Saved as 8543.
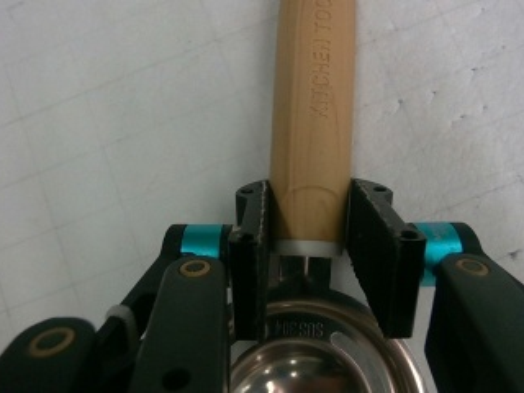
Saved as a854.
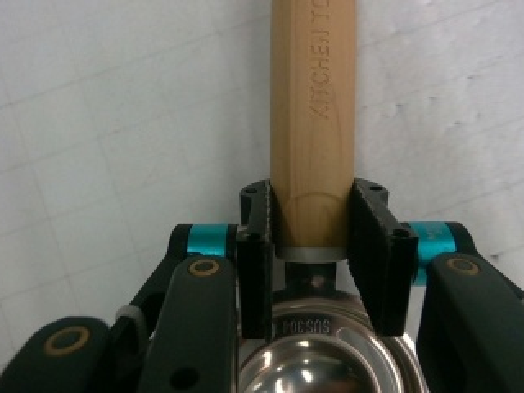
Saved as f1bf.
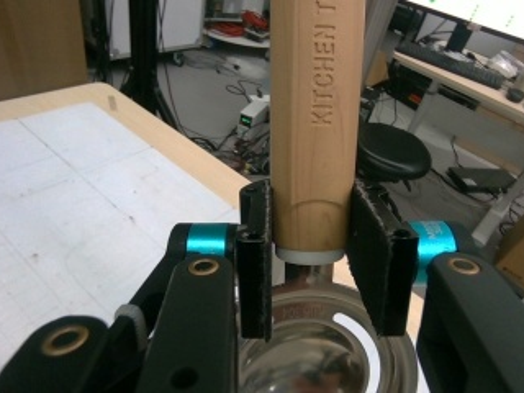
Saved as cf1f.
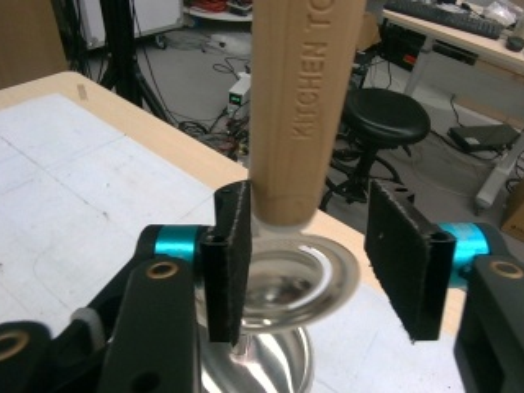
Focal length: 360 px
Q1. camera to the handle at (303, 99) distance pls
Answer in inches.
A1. 3.5

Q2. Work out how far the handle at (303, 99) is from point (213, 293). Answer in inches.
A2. 2.0

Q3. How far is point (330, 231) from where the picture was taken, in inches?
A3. 19.3

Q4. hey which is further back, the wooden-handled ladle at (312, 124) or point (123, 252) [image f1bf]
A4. point (123, 252)

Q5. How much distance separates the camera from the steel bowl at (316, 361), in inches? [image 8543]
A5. 3.2

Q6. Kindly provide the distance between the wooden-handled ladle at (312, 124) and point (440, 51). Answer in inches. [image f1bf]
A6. 68.4

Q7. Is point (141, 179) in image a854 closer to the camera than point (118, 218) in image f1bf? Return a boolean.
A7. true

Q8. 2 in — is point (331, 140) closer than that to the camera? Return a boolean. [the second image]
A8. false

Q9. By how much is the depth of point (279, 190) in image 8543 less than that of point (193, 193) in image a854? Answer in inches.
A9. 1.1

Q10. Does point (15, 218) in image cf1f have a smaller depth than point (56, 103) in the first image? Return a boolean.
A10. false

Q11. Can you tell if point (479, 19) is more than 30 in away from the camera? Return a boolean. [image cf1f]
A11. true

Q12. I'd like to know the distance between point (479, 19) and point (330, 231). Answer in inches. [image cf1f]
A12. 55.0

